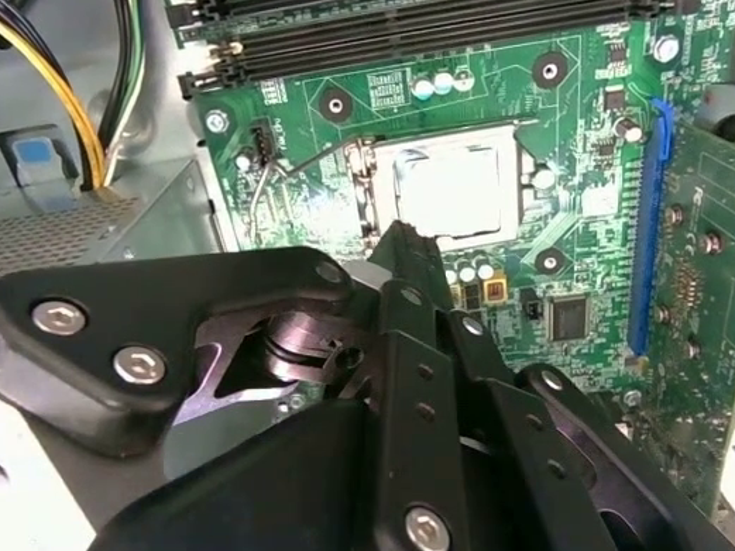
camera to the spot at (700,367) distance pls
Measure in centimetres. 19.0 centimetres
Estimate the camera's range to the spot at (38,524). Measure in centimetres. 6.8 centimetres
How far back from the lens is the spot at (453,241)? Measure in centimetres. 22.0 centimetres
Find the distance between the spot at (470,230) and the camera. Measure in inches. 8.6 inches
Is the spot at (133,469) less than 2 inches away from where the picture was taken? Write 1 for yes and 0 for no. 0
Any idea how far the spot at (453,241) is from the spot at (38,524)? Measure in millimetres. 175 millimetres
